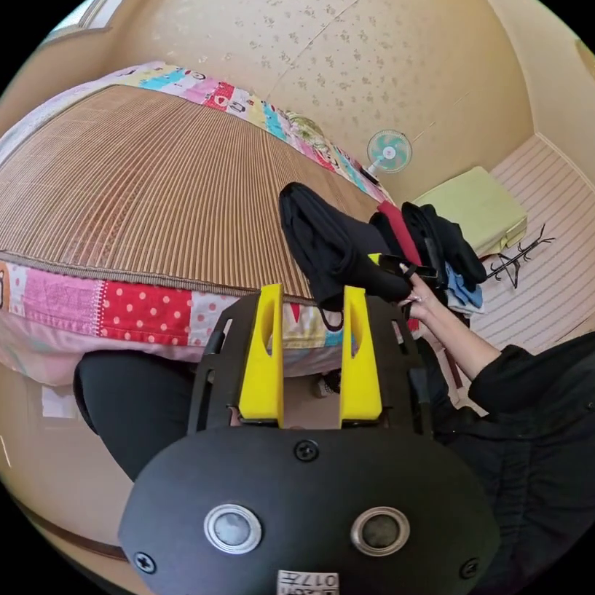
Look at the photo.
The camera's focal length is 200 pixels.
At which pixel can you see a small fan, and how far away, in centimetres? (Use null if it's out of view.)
column 390, row 151, 129.0 centimetres
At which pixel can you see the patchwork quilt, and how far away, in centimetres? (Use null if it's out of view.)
column 146, row 309, 20.9 centimetres
